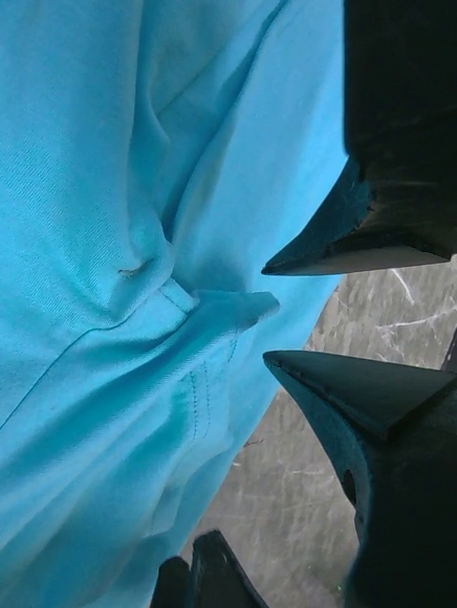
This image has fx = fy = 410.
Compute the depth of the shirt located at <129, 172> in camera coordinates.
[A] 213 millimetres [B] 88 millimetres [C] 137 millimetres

[C]

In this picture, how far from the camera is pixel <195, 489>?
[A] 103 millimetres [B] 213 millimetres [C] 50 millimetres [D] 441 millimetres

[B]

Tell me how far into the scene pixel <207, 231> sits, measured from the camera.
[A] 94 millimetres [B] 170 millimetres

[B]

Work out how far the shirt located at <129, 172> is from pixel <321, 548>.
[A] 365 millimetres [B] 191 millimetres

[A]

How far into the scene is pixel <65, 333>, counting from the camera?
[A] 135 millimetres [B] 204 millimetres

[A]

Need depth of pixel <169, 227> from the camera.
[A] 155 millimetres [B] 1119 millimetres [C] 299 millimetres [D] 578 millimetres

[A]

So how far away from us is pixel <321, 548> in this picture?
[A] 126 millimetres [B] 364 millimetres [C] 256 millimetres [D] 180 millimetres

[B]

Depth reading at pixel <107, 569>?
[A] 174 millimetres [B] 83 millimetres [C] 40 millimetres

[A]

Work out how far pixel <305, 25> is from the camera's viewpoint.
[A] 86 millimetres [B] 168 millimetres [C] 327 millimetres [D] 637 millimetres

[B]

